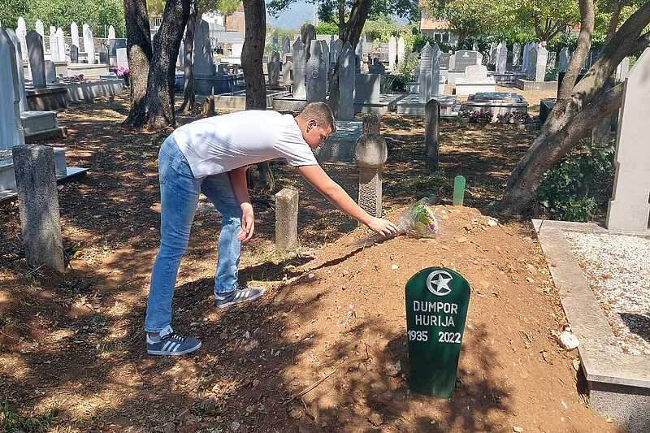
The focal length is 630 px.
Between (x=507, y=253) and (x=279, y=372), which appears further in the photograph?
(x=507, y=253)

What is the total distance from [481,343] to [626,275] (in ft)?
6.64

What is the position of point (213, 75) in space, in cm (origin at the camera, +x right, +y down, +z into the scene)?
(-358, -450, 2031)

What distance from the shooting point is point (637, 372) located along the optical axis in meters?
3.26

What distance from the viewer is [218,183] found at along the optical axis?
410 cm

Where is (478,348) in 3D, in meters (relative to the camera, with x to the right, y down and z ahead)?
(0.80, 0.69, 3.32)

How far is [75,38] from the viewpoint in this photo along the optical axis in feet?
115

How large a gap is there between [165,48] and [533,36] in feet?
114

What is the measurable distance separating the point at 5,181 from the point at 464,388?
5822mm

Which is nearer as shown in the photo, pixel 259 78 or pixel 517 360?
pixel 517 360

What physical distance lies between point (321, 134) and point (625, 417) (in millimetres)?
2228

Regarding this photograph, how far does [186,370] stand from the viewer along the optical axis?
3.83 meters

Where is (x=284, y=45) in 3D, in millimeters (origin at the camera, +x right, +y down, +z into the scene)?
(-1826, -7748, 28781)

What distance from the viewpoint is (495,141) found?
13391mm

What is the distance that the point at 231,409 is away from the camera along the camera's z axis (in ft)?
10.9

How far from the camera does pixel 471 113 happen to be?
1609 cm

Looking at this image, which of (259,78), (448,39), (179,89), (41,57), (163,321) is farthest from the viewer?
(448,39)

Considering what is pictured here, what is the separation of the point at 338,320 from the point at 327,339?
6.5 inches

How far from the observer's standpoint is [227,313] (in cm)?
447

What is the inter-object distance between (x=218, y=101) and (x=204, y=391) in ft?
47.3

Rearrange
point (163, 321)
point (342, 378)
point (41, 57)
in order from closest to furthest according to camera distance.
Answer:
point (342, 378) < point (163, 321) < point (41, 57)

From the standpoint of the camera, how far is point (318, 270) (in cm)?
452
